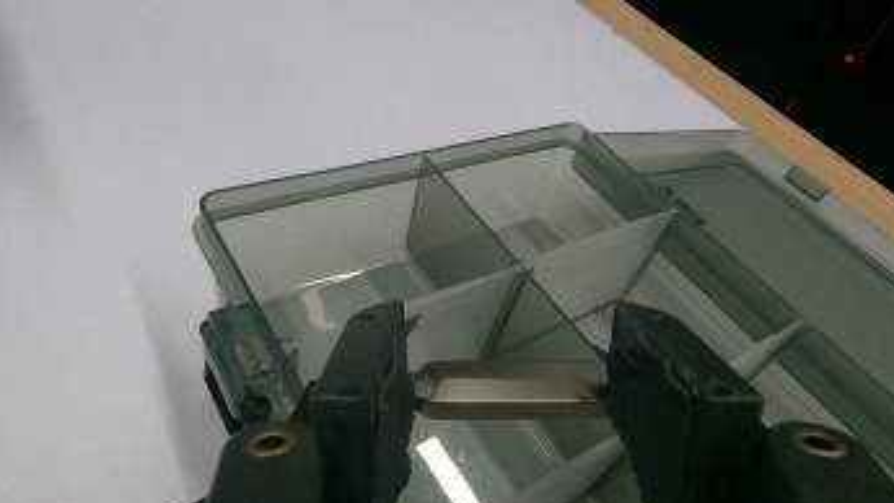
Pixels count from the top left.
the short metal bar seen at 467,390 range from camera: 8.9 centimetres
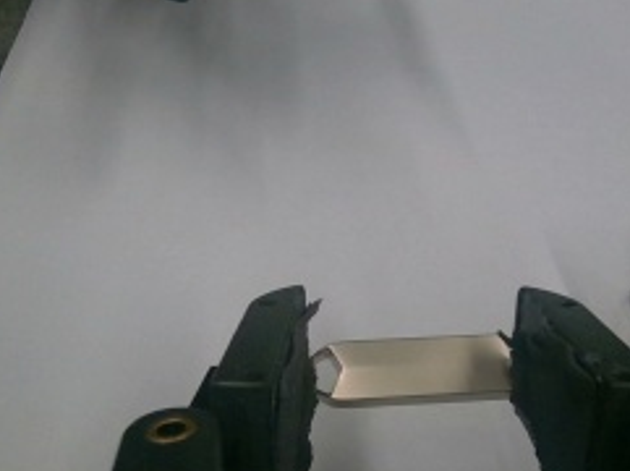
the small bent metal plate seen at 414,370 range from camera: 9.0 centimetres
